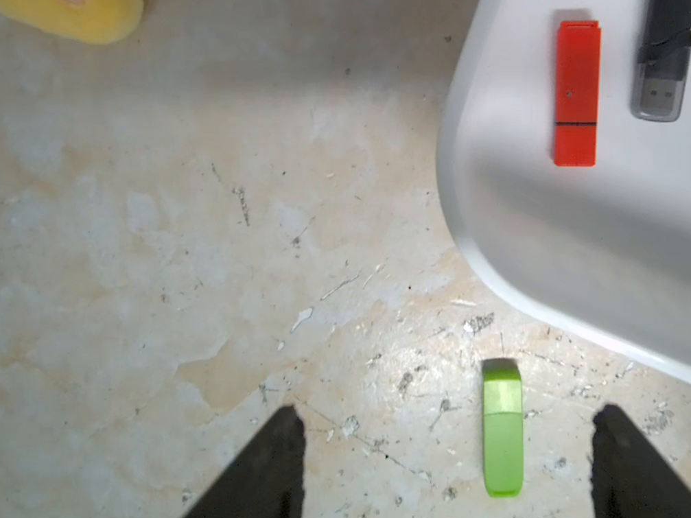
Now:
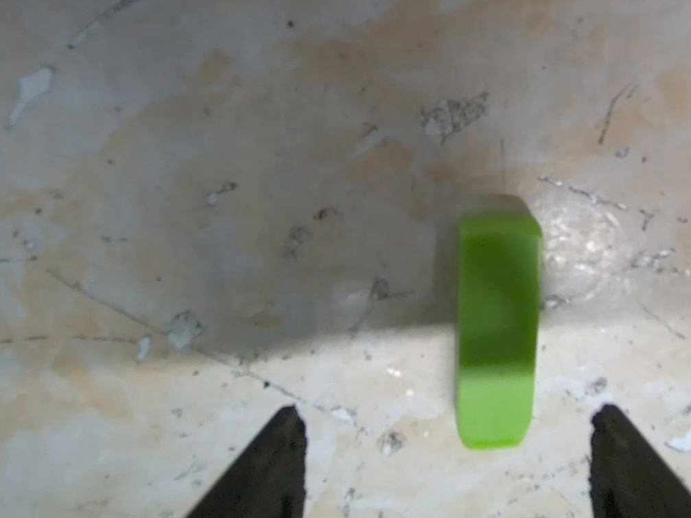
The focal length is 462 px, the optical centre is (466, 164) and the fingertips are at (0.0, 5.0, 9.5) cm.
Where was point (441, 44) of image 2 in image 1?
[473, 293]
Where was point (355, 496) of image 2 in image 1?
out of view
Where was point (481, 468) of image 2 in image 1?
[499, 513]
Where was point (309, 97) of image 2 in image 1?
[415, 316]
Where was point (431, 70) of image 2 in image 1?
[469, 303]
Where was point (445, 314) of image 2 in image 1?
[477, 419]
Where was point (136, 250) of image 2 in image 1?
[334, 385]
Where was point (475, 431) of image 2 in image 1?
[495, 484]
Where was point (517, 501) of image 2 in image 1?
out of view
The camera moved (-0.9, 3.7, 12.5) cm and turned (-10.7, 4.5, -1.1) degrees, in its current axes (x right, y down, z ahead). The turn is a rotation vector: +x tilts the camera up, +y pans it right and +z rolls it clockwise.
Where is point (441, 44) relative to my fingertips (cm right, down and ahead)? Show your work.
Match in image 1: (473, 293)
Lens distortion: small, but non-square pixels can throw off triangulation
Estimated depth ≈ 9.1 cm
Right of the camera ≈ -0.5 cm
Down from the camera ≈ -2.2 cm
Offset = (right, down, depth) − fingertips = (-0.5, -2.2, 9.1) − (0.0, 5.0, 9.5) = (-0.5, -7.2, -0.4) cm
If I closed now, would that point be between the fingertips? no
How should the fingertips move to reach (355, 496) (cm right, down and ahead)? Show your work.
Match in image 1: out of view, so can't triangulate
Estimated depth ≈ 12.7 cm
Right of the camera ≈ -3.0 cm
Down from the camera ≈ 8.6 cm
Offset = (right, down, depth) − fingertips = (-3.0, 8.6, 12.7) − (0.0, 5.0, 9.5) = (-3.0, 3.6, 3.2) cm
If I closed now, would that point be between the fingertips? no
